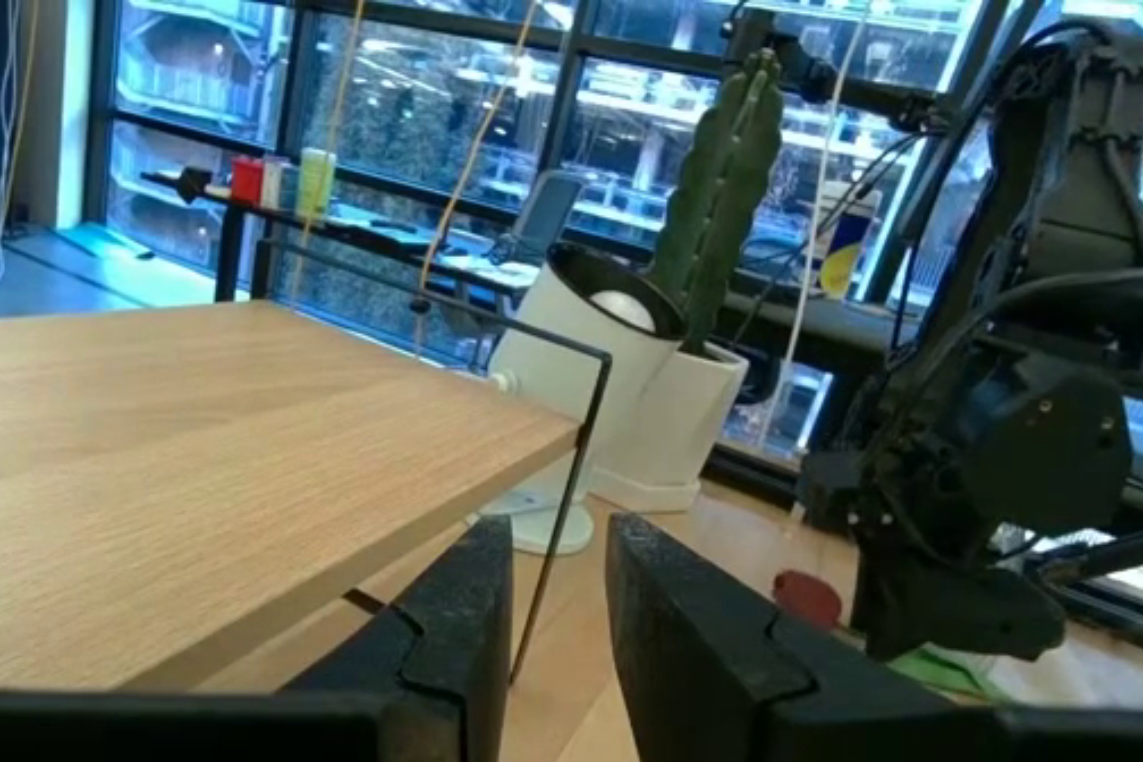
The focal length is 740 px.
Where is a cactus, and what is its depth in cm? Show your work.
Location: (717, 196)
Endpoints: (678, 182), (755, 211)
Size in pixels = √((755 - 678)² + (211 - 182)²) = 82 px
Physical size ≈ 6.7 cm
Depth = focal length × physical size / size in pixels = 740 × 6.7 / 82 = 60.5 cm
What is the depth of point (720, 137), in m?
0.558
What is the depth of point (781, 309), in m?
1.071
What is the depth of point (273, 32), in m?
3.984
